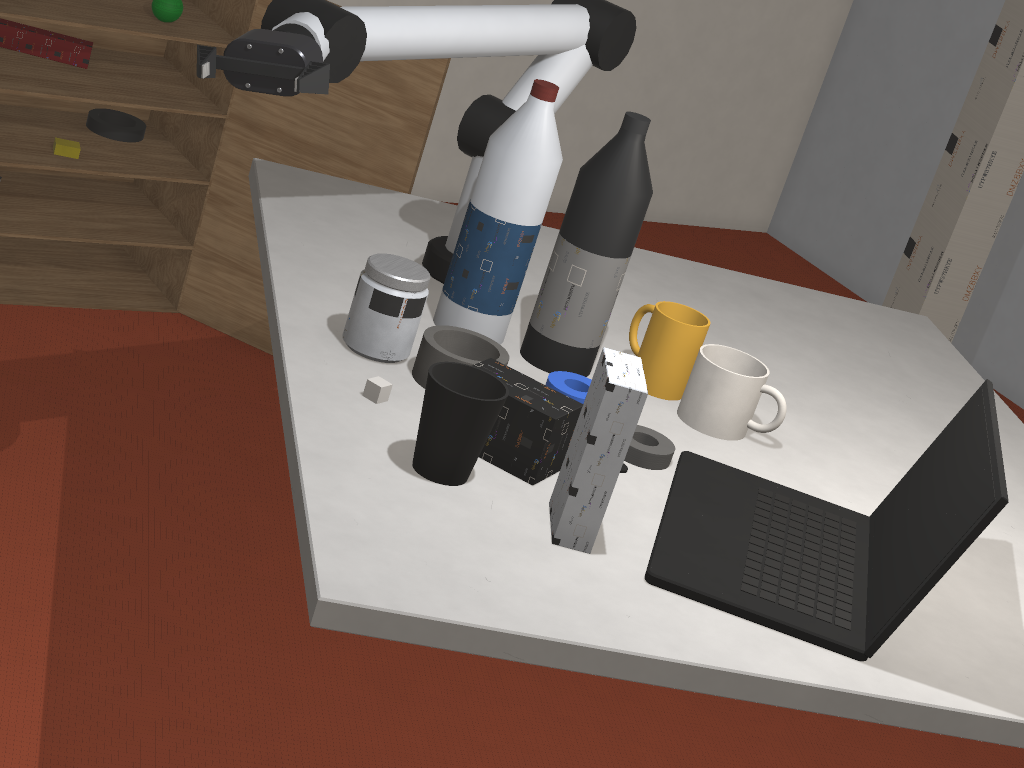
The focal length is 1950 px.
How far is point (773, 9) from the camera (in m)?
5.170
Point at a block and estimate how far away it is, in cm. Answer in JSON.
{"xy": [377, 390], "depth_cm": 203.7}
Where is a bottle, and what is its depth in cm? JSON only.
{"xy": [591, 254], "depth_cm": 221.2}
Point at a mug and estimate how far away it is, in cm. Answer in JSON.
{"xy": [727, 394], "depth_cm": 222.1}
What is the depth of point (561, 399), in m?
1.995
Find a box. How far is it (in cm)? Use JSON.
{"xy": [597, 450], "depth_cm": 182.8}
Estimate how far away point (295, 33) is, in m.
2.049
